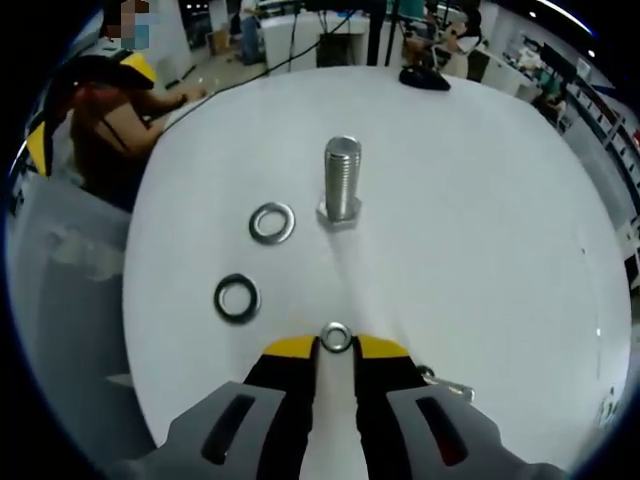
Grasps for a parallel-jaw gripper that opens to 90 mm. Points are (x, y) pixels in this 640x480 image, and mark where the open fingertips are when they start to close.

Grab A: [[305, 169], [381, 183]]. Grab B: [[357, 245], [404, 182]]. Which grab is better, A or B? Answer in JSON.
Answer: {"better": "A", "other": "misses"}

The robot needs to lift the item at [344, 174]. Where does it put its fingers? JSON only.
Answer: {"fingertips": [[294, 180], [387, 196]]}

